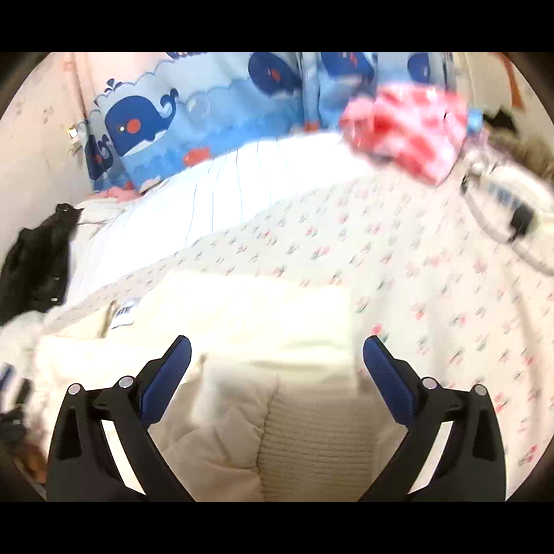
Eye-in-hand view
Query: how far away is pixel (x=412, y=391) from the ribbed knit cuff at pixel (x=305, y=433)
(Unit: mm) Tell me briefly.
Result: I get 94mm.
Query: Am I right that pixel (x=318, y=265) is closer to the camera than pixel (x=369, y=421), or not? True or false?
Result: False
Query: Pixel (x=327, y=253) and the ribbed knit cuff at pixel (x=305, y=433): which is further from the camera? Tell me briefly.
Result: Looks like pixel (x=327, y=253).
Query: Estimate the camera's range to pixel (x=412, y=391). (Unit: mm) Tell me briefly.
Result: Its depth is about 60mm.
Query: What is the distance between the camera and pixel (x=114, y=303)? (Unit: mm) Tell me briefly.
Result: I'd say 295mm.
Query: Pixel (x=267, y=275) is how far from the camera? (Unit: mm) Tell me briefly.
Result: About 236mm from the camera.
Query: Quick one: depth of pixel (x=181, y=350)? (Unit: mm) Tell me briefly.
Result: The depth is 99mm.
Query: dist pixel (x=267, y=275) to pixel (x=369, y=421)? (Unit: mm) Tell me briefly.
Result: My estimate is 176mm.
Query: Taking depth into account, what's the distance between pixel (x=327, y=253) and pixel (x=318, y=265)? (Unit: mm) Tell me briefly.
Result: 19mm
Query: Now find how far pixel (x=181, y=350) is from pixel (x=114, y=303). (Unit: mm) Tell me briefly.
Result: About 303mm.
